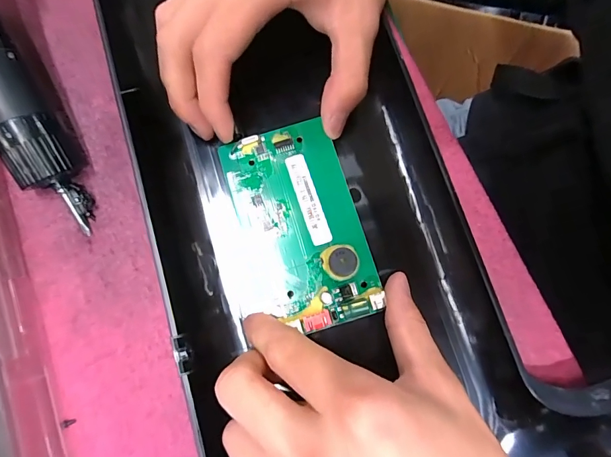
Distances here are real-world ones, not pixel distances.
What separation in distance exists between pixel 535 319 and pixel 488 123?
0.236m

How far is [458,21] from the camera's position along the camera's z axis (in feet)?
1.773

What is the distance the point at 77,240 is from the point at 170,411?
10.3 cm

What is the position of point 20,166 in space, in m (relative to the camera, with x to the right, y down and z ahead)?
(-0.140, -0.031, 0.197)

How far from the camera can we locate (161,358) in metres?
0.204

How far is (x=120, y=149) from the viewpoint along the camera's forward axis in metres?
0.227

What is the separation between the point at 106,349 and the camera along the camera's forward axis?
20.5 cm

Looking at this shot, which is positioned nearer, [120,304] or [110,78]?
[120,304]

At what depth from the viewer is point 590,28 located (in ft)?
0.833

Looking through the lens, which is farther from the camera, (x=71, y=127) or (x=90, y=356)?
(x=71, y=127)

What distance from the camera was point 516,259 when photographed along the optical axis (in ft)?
0.694

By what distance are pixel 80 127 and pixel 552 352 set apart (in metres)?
0.282

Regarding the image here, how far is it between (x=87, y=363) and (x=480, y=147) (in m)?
0.353

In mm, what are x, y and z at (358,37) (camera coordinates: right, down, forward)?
(25, -92, 194)

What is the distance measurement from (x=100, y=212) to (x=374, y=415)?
0.178 meters

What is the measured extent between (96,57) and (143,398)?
0.195m

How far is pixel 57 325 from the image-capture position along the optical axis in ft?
0.681

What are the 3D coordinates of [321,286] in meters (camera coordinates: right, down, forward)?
(0.008, 0.029, 0.200)

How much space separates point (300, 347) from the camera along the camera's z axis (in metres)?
0.157

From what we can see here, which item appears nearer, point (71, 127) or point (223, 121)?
point (223, 121)

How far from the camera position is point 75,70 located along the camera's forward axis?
0.775 feet
